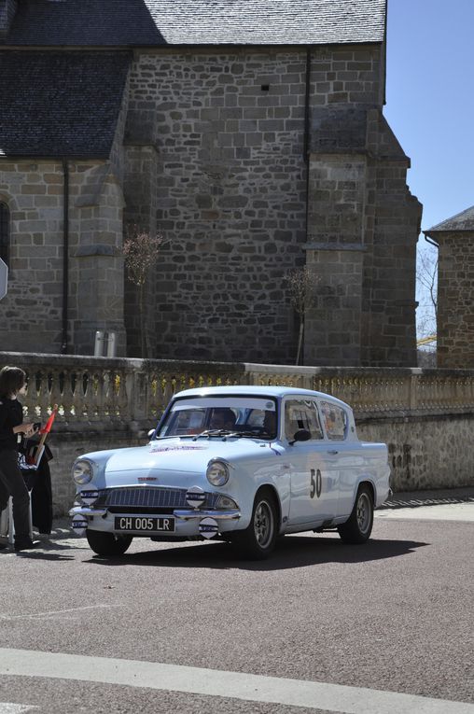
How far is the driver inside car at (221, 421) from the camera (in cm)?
1137.5
